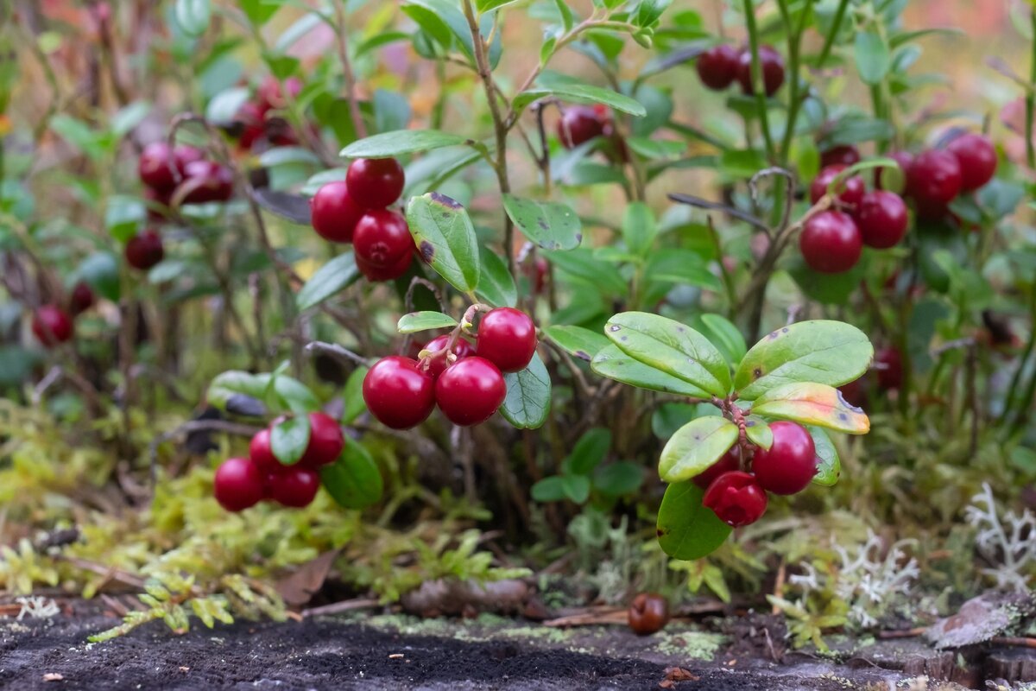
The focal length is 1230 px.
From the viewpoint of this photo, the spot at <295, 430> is 18.0 cm away.
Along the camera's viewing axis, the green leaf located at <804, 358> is 14.9 cm out.
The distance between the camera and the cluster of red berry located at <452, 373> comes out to 14.2 cm.
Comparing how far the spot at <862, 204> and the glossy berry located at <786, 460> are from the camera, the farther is the spot at <862, 204>.
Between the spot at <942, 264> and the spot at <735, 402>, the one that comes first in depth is the spot at <735, 402>.
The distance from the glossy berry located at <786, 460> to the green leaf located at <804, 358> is 1.6 cm.
